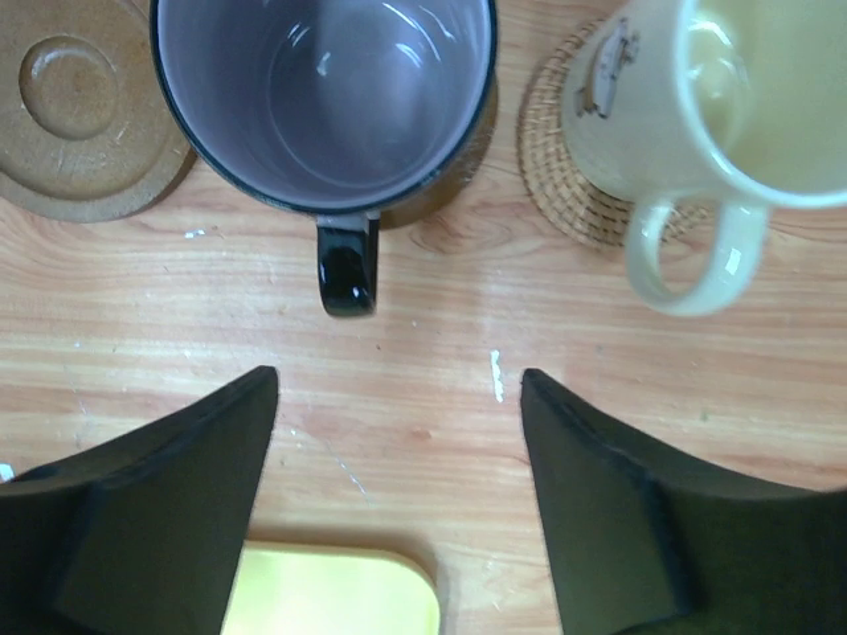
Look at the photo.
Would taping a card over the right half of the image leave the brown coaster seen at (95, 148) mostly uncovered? yes
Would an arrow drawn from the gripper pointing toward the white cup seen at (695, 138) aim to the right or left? right
